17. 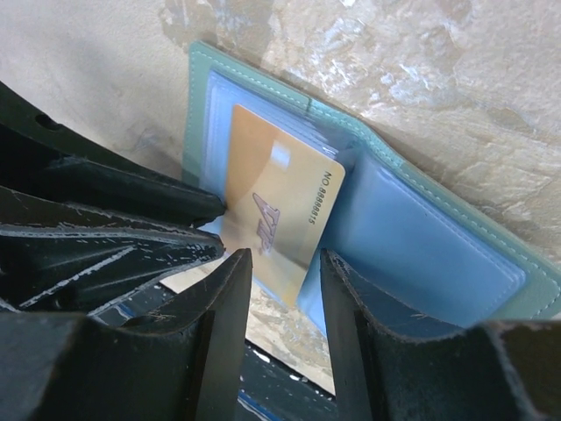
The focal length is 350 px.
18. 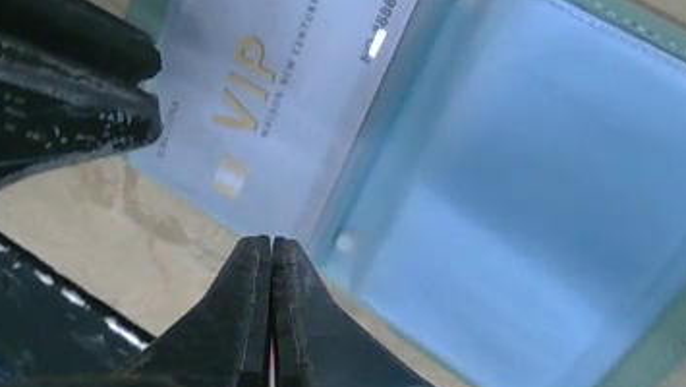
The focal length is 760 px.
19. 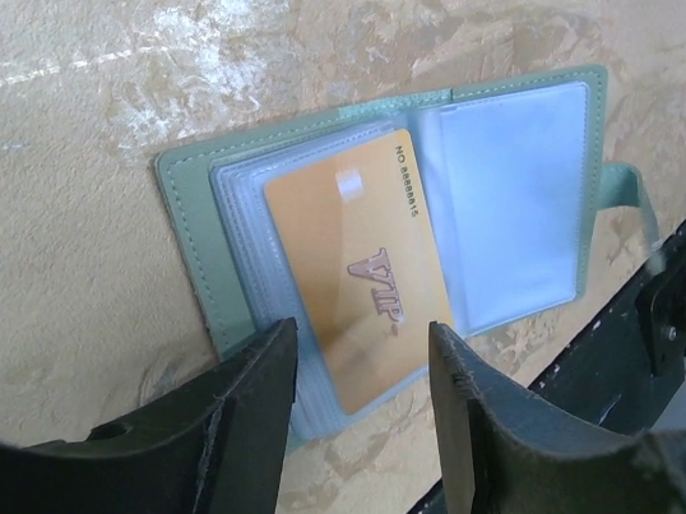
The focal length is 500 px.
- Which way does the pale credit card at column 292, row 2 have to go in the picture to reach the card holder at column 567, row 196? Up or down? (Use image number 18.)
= down
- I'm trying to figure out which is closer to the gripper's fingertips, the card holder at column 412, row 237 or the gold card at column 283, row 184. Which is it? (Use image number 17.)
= gold card
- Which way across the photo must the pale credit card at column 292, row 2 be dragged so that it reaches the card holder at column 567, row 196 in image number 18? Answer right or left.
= right
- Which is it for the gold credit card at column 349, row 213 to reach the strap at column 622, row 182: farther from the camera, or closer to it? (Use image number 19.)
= farther
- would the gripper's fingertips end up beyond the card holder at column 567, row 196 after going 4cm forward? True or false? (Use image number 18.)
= true
